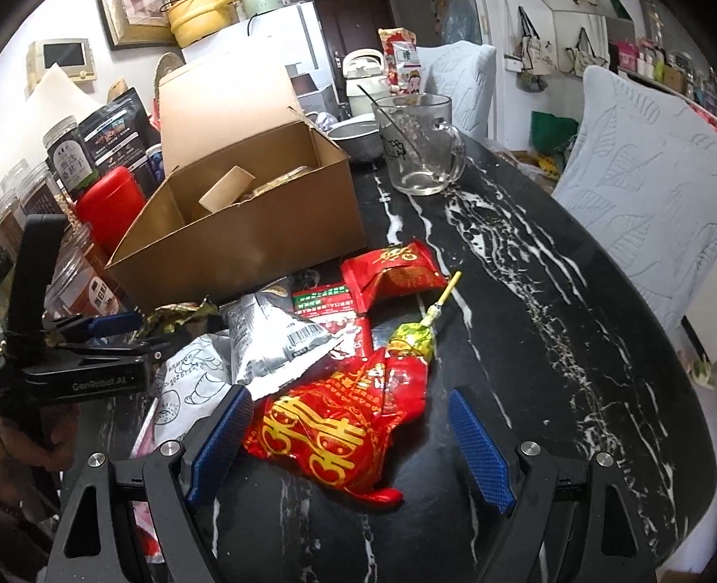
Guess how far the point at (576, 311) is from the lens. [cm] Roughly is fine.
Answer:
about 17 centimeters
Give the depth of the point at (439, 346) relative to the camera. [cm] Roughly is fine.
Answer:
about 18 centimeters
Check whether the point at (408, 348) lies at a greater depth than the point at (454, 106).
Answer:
no
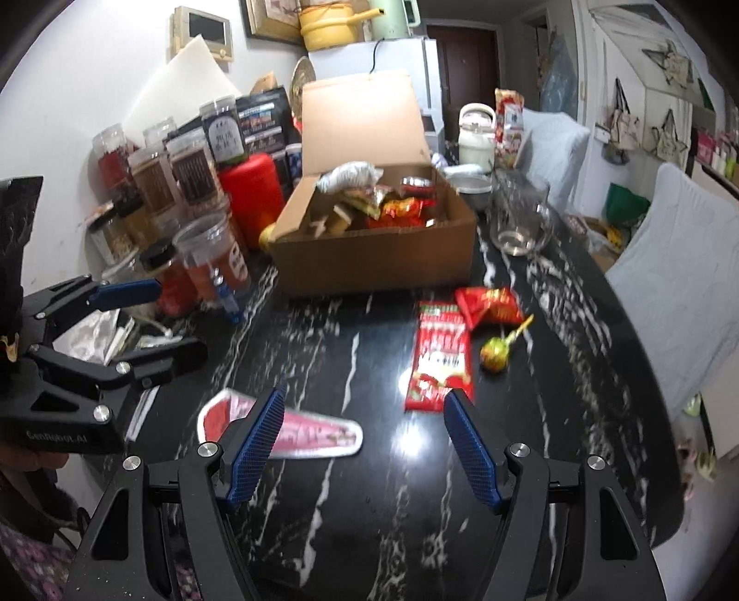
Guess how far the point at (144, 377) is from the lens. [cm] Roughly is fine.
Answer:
about 10 centimeters
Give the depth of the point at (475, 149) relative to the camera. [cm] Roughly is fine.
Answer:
about 59 centimeters
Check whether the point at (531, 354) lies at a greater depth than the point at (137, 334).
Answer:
no
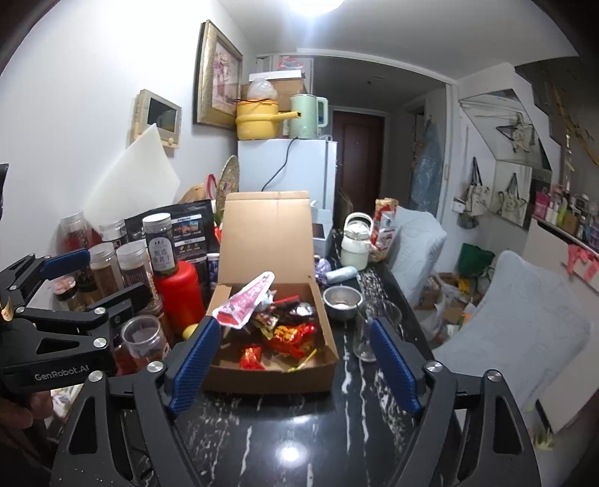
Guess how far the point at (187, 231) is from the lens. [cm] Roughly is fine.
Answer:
about 50 centimeters
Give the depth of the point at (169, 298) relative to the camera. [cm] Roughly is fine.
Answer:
about 42 centimeters
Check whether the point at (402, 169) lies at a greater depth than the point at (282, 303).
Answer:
yes
